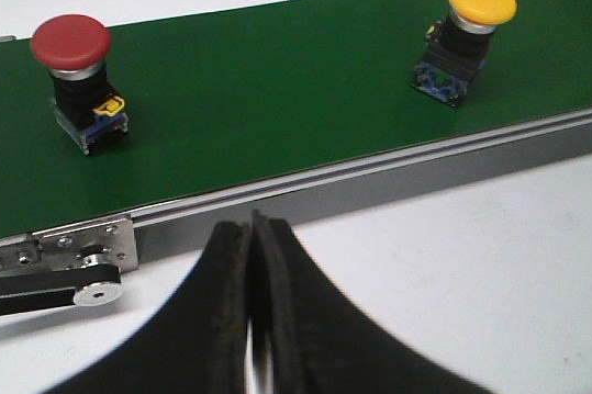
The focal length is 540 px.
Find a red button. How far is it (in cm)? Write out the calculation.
Location: (69, 42)
Endpoints: (31, 42), (110, 42)
Apparent span = 110 - 31 = 79 px
Actual span: about 3.7 cm
Distance from the camera = focal length * actual span / apparent span = 540 * 3.7 / 79 = 25.3 cm
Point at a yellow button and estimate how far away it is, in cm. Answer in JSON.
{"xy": [480, 0], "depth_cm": 30.8}
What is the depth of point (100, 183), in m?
0.306
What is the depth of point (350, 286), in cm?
34.9
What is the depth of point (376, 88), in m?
0.362
